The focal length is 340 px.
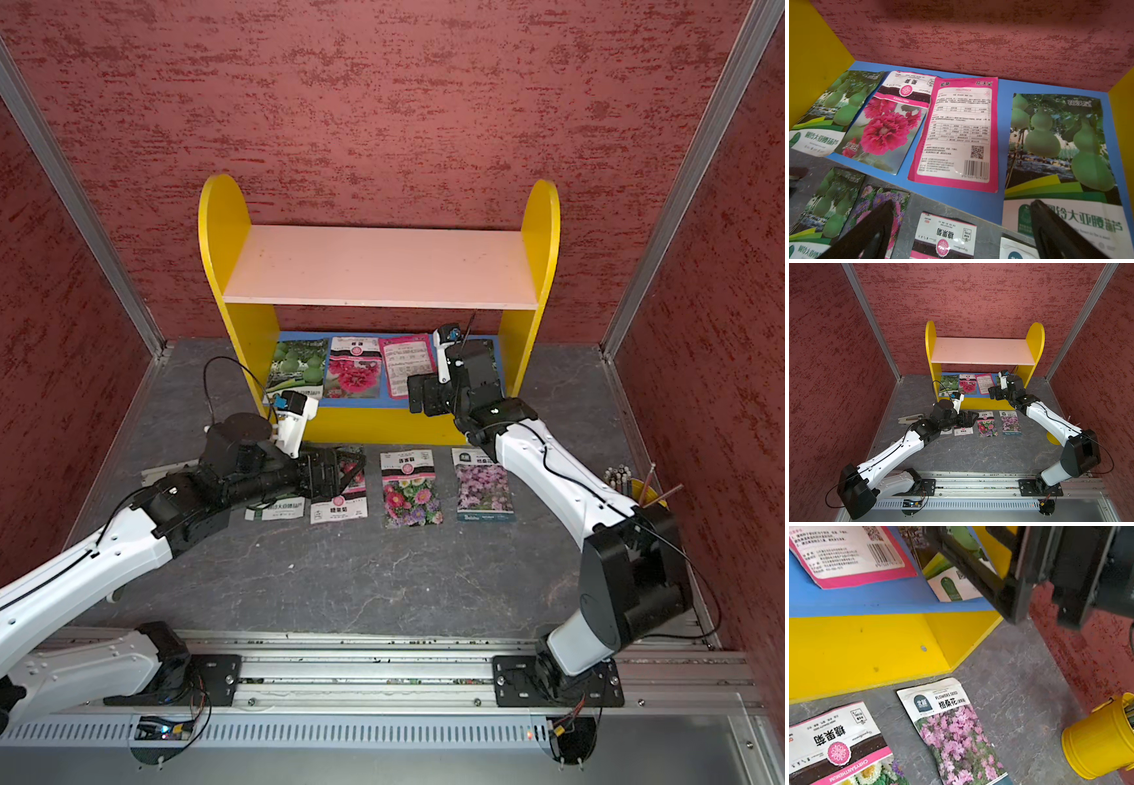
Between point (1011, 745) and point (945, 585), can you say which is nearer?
point (945, 585)

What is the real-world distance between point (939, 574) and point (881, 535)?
62mm

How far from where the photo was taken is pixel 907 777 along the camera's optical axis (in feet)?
1.212

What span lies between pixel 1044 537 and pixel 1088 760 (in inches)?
17.89

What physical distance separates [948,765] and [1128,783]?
473mm

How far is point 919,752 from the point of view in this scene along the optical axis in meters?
0.399

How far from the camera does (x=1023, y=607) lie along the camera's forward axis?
18.4 cm

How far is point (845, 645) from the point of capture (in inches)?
16.00

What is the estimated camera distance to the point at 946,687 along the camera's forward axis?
1.552ft

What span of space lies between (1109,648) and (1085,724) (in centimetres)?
20.7

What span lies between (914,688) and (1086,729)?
0.942 ft

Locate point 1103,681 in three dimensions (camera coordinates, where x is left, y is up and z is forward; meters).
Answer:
(-0.282, -0.055, 0.709)

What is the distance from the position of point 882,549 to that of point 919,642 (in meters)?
0.186

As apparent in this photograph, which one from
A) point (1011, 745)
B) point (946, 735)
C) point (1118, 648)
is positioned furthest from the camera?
point (1118, 648)

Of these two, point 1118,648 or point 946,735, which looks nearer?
point 946,735

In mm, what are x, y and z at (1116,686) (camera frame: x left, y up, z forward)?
(-302, -63, 692)

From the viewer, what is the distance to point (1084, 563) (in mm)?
178

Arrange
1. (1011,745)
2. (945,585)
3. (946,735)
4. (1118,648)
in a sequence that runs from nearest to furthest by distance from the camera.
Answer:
1. (945,585)
2. (946,735)
3. (1011,745)
4. (1118,648)

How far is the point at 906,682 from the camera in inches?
17.63

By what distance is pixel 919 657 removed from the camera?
0.470 meters

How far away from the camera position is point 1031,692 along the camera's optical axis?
59.8 cm

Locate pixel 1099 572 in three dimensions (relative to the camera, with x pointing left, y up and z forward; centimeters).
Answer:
(-7.1, 3.8, 19.4)
